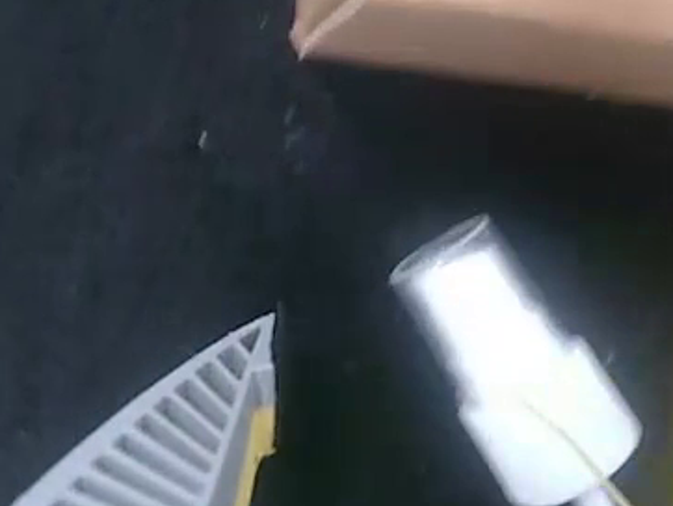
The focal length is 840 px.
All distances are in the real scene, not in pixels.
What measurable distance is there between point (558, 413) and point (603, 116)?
0.178ft

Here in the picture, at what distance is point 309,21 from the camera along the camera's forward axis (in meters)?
0.126

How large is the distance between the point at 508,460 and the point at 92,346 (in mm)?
68

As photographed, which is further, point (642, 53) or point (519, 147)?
point (519, 147)

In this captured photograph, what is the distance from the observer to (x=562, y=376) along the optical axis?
13.3cm

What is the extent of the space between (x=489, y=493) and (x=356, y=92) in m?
0.073

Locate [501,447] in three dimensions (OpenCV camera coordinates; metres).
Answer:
(0.026, 0.031, 0.135)

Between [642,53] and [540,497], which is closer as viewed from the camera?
[642,53]

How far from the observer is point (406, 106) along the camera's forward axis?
14.2 cm

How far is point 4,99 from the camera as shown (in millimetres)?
130

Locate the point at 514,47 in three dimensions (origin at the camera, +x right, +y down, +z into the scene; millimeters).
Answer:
(24, -28, 112)

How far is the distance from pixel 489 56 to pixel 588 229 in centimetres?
4.4

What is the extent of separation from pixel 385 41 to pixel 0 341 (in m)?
0.073

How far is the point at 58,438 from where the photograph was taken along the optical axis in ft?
0.440

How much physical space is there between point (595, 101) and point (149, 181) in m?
0.079

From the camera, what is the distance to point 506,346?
13.5 cm

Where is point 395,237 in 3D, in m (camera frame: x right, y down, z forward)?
(0.010, -0.003, 0.142)

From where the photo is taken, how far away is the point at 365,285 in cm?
14.2

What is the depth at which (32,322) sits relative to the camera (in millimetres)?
132

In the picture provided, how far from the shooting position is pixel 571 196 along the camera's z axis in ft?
0.486

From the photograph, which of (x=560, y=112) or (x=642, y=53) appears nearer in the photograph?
(x=642, y=53)
